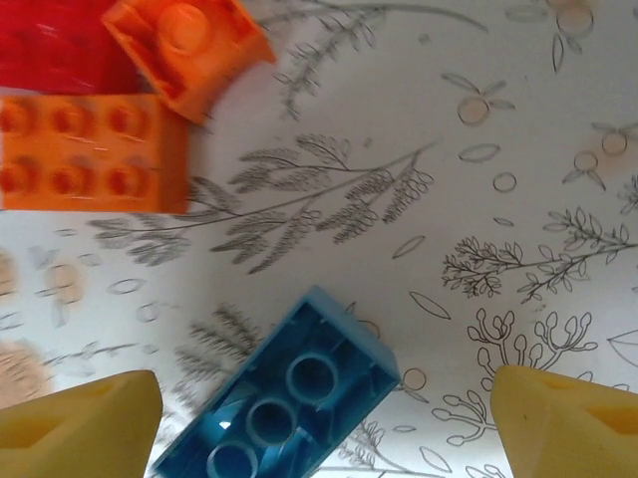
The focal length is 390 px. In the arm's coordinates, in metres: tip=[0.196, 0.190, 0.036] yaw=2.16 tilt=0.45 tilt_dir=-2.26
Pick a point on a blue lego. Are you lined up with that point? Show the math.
Blue lego: pixel (322, 372)
Spot straight below the gripper: (329, 378)
Error right in the image ≈ -0.002 m
Error up in the image ≈ 0.000 m
Image right, in the arm's axes = (cos(yaw), sin(yaw)) = (cos(2.16), sin(2.16)) = (-0.556, 0.831)
Image up, in the arm's axes = (-sin(yaw), cos(yaw)) = (-0.831, -0.556)
Move = error right · image right + error up · image up = -0.002 · (-0.556, 0.831) + 0.000 · (-0.831, -0.556) = (0.001, -0.002) m
New position = tip + move = (0.196, 0.190) + (0.001, -0.002) = (0.197, 0.188) m
Length of the move = √(0.001² + (-0.002)²) = 0.002 m
Lined up (within 0.02 m)? 0.002 < 0.02, so yes
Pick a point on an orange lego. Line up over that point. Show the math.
Orange lego: pixel (78, 153)
Spot straight below the gripper: (329, 378)
Error right in the image ≈ -0.067 m
Error up in the image ≈ 0.059 m
Image right, in the arm's axes = (cos(yaw), sin(yaw)) = (cos(2.16), sin(2.16)) = (-0.556, 0.831)
Image up, in the arm's axes = (-sin(yaw), cos(yaw)) = (-0.831, -0.556)
Move = error right · image right + error up · image up = -0.067 · (-0.556, 0.831) + 0.059 · (-0.831, -0.556) = (-0.012, -0.088) m
New position = tip + move = (0.196, 0.190) + (-0.012, -0.088) = (0.184, 0.102) m
Length of the move = √((-0.012)² + (-0.088)²) = 0.089 m
Lined up before moving (within 0.02 m)? 0.089 ≥ 0.02, so no
